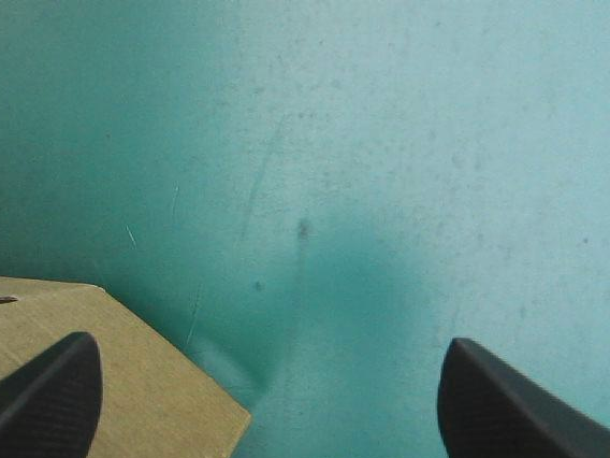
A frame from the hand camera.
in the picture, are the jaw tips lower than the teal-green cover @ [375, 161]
Yes.
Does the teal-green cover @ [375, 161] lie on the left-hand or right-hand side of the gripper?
The teal-green cover @ [375, 161] is positioned to the gripper's right.
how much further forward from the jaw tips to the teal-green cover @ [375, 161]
Along where the gripper points, the separation between its tips and the teal-green cover @ [375, 161] is 16.2 centimetres.
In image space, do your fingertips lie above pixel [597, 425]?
Yes.
